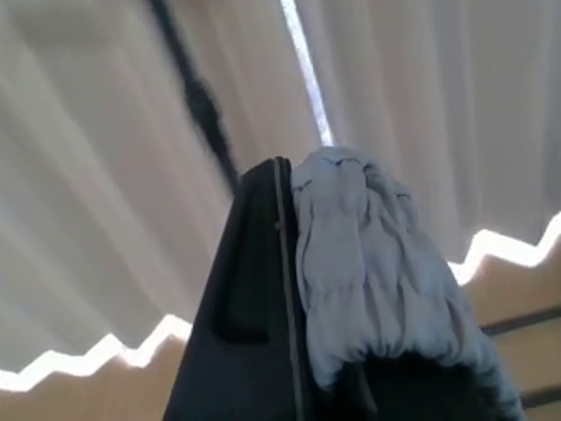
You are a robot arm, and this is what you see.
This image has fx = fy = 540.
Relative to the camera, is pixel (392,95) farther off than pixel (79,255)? No
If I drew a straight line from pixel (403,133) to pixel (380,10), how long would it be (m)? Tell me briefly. Just about 0.243 m.
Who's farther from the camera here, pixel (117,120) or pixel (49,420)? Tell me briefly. My answer is pixel (49,420).
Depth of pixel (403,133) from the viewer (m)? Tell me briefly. Roughly 0.997 m from the viewpoint.
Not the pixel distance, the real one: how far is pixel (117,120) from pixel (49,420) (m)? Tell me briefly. Roughly 0.826 m in a straight line.
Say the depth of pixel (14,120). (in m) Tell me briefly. Somewhere near 0.865 m.
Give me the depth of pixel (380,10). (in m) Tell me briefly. 0.832 m.
